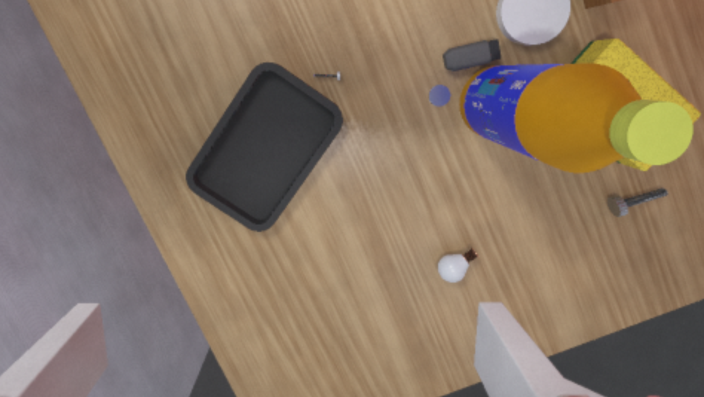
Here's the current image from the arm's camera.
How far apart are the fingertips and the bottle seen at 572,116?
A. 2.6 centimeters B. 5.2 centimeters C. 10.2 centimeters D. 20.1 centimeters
D

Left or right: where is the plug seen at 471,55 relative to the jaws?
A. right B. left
A

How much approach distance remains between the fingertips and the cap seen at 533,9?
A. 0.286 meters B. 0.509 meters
A

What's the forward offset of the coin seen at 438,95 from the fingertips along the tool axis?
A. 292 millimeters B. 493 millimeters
A

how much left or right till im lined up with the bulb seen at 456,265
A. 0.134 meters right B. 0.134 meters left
A

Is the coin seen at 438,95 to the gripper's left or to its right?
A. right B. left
A

